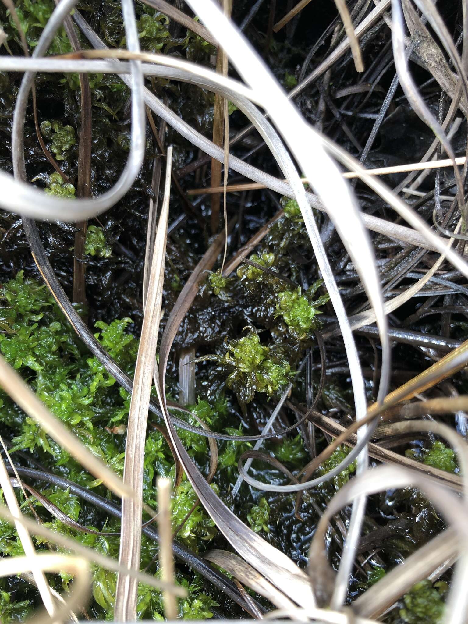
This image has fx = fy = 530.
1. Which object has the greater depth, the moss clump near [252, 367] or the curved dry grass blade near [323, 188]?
The moss clump.
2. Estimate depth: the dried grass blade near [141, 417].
78 mm.
